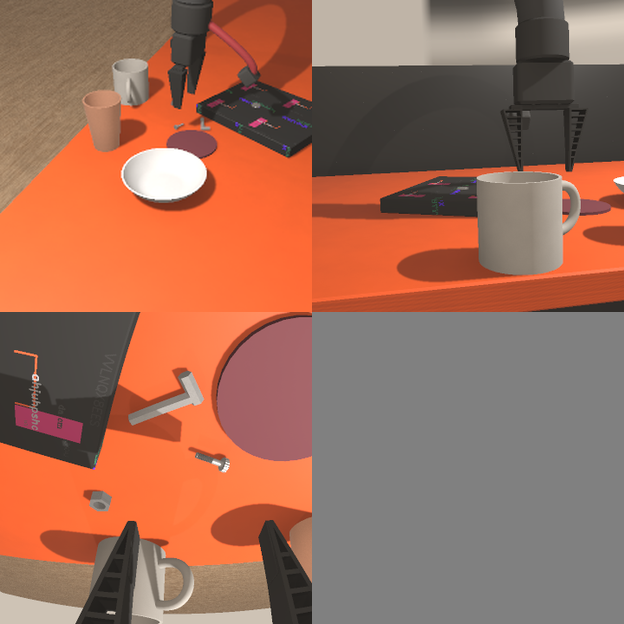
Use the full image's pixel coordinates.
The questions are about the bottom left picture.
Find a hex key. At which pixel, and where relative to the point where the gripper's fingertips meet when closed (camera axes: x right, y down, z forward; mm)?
(173, 402), offset (-13, -64, 11)

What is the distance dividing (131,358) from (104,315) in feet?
0.119

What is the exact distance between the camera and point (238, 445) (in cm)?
15.1

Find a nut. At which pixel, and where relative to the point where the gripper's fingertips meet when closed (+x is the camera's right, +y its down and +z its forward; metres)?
[102,498], offset (-0.063, -0.007, 0.077)

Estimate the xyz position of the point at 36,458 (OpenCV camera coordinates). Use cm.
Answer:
(-9.0, -0.7, 18.2)

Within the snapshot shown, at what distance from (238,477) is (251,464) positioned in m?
0.015

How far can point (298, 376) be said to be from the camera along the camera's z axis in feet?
0.371

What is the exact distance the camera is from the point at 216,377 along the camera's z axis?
12.5 cm

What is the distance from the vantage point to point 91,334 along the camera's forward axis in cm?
9.3

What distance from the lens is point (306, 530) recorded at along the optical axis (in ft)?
0.674

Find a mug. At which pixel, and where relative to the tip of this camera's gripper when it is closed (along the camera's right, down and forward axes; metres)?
[148,581], offset (-0.030, 0.077, 0.110)

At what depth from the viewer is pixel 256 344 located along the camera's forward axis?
0.105 metres

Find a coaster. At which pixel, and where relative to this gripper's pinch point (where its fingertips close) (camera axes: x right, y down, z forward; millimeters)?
(294, 388), offset (51, -72, -2)

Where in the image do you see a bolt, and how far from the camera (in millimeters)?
[220, 463], 161 millimeters

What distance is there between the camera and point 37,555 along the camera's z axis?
32.9 cm

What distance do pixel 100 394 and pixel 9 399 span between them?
2.02 inches

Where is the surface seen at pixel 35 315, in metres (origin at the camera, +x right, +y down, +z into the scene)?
(-0.051, -0.062, 0.087)

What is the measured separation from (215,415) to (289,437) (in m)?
0.049

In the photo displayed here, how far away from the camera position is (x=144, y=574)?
0.762 ft
